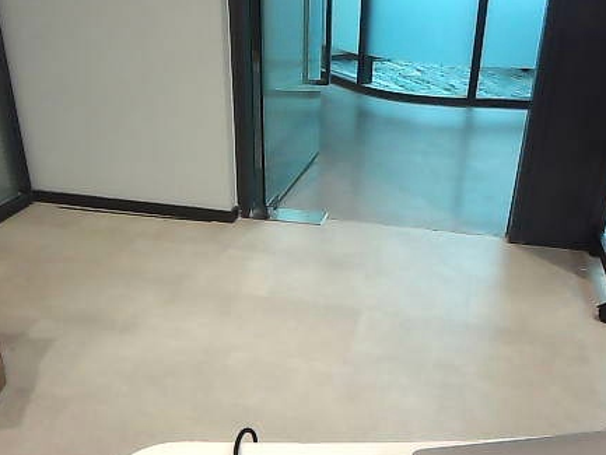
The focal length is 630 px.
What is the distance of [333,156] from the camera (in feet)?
11.325

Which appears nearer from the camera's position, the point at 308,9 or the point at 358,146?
the point at 308,9

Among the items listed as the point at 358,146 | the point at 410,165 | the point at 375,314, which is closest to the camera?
the point at 375,314

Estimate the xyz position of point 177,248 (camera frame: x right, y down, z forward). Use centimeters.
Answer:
(-47.5, 7.9, 237.3)

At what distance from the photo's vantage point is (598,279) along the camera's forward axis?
2.163 m

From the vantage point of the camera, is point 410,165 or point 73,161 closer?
point 73,161

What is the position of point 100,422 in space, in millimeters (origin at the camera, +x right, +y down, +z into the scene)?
(-480, 460, 1465)

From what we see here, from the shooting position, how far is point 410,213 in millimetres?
2701

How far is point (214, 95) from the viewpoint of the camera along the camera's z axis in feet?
7.970

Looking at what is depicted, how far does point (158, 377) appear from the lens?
1.628 meters

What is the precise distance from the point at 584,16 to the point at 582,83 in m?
0.207

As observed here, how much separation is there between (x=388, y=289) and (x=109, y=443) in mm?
1033

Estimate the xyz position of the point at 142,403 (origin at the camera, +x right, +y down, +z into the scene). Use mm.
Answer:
(-396, 434, 1528)

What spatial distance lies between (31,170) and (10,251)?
1.850 feet

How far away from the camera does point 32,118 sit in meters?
2.673

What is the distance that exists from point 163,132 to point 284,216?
0.597 m

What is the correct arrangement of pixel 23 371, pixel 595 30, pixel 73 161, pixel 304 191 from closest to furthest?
pixel 23 371, pixel 595 30, pixel 73 161, pixel 304 191

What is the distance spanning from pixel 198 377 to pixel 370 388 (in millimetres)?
446

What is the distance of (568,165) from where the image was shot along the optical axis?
7.431 ft

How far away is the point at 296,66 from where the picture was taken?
2.902m

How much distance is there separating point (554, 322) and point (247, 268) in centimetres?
100.3

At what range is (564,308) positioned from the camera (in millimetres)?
1980

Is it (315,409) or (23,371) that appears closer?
(315,409)
